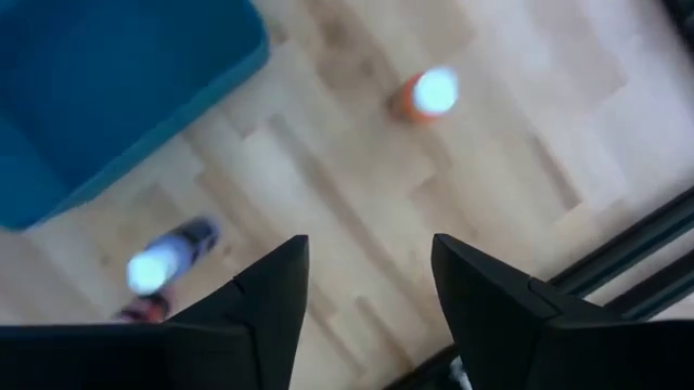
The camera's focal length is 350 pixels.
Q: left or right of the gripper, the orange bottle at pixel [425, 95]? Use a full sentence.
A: In the photo, the orange bottle at pixel [425, 95] is found to the right of the gripper.
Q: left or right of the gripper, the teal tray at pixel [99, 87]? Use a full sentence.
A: In the photo, the teal tray at pixel [99, 87] is found to the left of the gripper.
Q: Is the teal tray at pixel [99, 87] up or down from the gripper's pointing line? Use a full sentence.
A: For pointing at the teal tray at pixel [99, 87], the required vertical shift in gripper coordinates is up.
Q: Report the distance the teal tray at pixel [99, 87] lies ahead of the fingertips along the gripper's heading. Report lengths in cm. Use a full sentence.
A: Ignoring sideways offset, the teal tray at pixel [99, 87] is ahead of the fingertips along the approach axis by 23.0 cm.
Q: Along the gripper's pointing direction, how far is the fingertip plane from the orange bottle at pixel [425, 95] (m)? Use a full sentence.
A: Along the tool axis, the orange bottle at pixel [425, 95] sits beyond the tool tip by 0.130 m.
